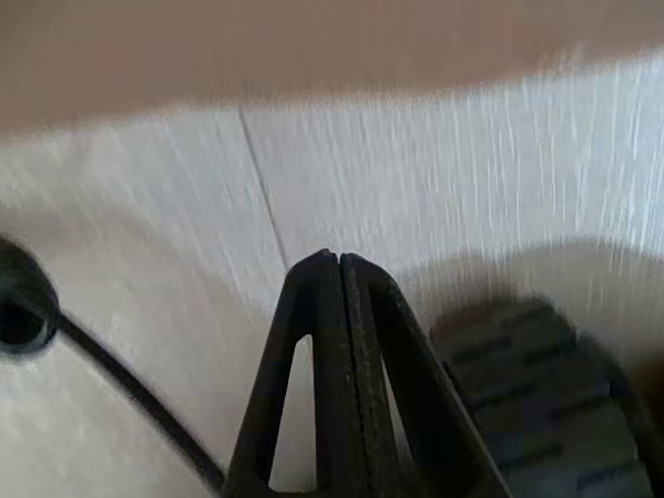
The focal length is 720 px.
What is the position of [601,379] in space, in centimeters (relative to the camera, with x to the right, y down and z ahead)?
(10.6, 5.3, 29.4)

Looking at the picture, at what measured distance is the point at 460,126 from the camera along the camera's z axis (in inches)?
13.17

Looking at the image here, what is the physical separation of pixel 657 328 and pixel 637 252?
0.07 metres

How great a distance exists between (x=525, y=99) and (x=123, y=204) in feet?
0.60

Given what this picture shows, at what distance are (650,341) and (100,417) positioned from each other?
326 millimetres

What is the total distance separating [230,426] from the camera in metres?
0.42

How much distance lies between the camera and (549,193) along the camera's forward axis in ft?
1.20

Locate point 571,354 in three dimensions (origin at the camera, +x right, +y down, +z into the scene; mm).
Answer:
(97, 44, 303)

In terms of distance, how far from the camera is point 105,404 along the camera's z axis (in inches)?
15.09

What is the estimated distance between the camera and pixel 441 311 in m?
0.39

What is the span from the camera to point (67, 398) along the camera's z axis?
1.225ft

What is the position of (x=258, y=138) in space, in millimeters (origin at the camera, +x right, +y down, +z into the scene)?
(-33, -48, 319)

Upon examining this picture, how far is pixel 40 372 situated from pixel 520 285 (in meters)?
0.26

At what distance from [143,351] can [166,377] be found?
0.02 m

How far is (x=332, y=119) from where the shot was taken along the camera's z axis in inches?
12.52

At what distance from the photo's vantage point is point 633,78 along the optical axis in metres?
0.34

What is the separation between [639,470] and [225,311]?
20.1 centimetres

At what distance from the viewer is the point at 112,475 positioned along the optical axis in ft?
1.37
